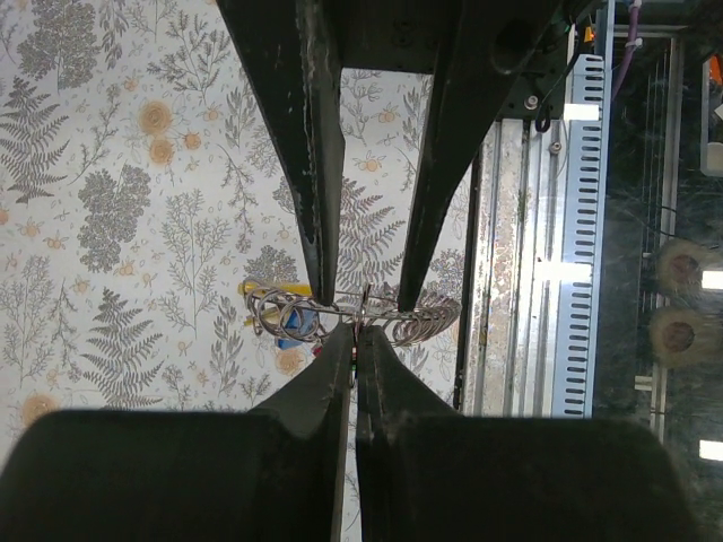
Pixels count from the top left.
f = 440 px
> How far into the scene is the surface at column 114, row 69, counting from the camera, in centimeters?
Around 51.8 cm.
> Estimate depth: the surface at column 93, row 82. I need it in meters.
Estimated at 0.519 m.
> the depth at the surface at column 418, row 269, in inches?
4.9 in or so.
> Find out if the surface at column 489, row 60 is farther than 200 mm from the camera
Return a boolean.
false
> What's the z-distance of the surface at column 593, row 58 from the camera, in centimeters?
It's about 46.8 cm away.
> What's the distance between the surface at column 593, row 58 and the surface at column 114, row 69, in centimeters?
I'd say 54.8 cm.
